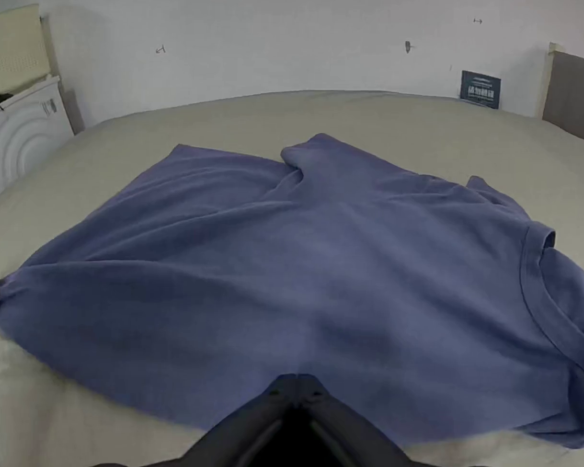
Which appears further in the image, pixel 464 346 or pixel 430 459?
pixel 464 346

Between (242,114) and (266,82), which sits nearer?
(242,114)

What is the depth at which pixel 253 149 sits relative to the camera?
0.437 m

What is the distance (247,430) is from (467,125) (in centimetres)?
69.9

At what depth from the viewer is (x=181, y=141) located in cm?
53.8

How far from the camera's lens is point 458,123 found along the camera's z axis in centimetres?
53.1

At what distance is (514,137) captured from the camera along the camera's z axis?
0.471 metres

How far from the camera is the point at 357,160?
0.333 metres

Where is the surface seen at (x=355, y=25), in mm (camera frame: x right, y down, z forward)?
(219, -754, 781)

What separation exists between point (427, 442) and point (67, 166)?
3.140ft

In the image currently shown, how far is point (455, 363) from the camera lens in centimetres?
13.9

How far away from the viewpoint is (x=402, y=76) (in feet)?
2.839

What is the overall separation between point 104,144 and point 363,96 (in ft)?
2.703

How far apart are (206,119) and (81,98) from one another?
1068 millimetres

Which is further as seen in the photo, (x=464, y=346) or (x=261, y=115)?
(x=261, y=115)

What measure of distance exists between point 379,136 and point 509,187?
0.237 metres

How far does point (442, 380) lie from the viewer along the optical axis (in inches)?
5.21

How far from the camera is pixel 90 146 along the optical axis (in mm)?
739

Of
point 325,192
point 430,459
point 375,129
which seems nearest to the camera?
point 430,459

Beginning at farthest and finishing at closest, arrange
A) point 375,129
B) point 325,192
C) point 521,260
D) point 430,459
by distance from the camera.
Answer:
point 375,129 → point 325,192 → point 521,260 → point 430,459

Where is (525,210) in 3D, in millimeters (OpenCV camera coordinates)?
(293, -36, 259)

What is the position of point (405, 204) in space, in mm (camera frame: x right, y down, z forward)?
(111, -30, 252)

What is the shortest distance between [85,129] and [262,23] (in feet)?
3.664
